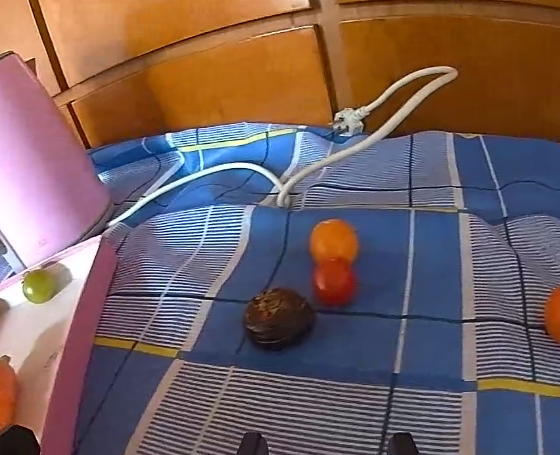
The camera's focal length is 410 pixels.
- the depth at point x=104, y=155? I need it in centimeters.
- 53.5 cm
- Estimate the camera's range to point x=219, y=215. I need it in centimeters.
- 35.0 cm
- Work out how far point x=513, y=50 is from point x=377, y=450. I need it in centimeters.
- 40.2 cm
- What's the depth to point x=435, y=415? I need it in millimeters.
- 170 mm
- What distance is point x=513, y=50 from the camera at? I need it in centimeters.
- 34.7 cm
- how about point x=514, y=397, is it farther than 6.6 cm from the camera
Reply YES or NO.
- YES
